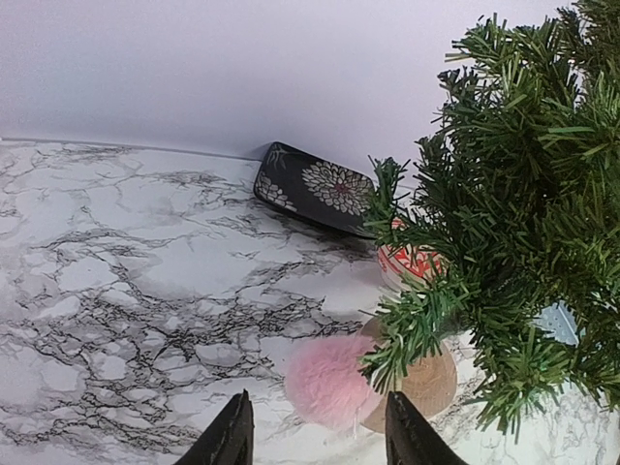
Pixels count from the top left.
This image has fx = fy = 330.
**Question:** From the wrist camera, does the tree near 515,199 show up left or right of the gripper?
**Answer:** For alignment with the tree near 515,199, the direction of travel is right.

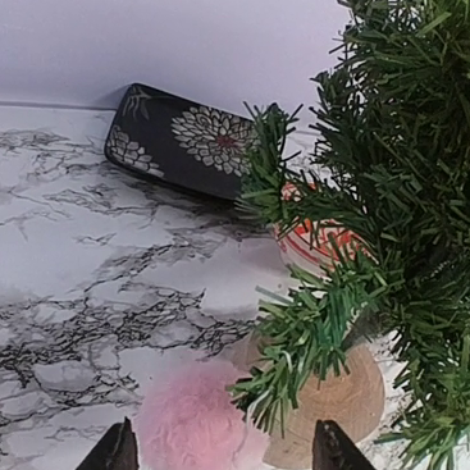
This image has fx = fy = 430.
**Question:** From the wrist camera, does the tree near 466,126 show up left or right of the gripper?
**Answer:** For alignment with the tree near 466,126, the direction of travel is right.

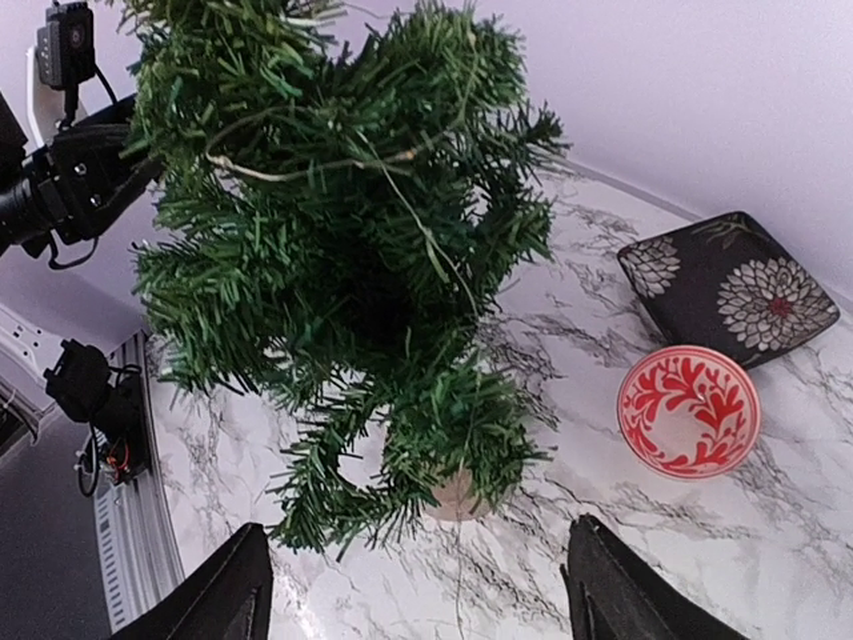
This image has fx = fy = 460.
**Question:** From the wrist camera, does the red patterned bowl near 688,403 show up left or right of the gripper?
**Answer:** For alignment with the red patterned bowl near 688,403, the direction of travel is right.

